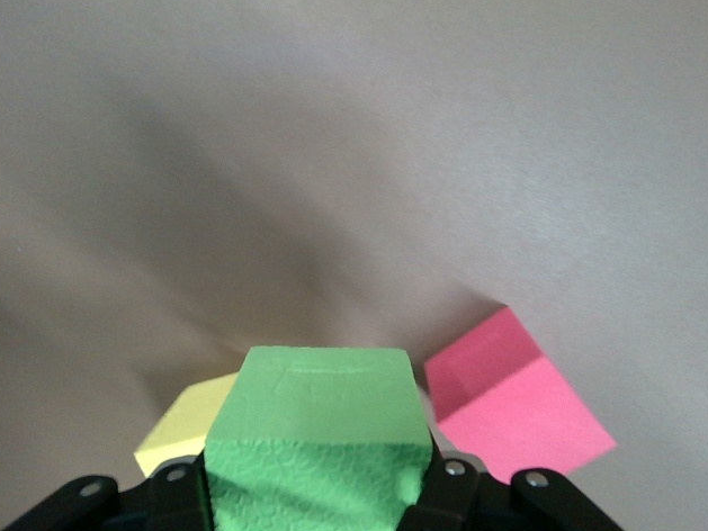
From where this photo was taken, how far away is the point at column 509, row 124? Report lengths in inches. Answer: 8.7 in
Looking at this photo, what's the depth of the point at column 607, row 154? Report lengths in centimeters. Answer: 22.1 cm
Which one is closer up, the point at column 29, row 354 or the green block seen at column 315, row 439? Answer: the green block seen at column 315, row 439
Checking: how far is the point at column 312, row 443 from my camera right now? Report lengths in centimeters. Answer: 11.8 cm
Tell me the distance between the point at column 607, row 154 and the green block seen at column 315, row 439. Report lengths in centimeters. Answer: 20.2 cm
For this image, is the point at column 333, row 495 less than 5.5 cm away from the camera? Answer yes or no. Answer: no
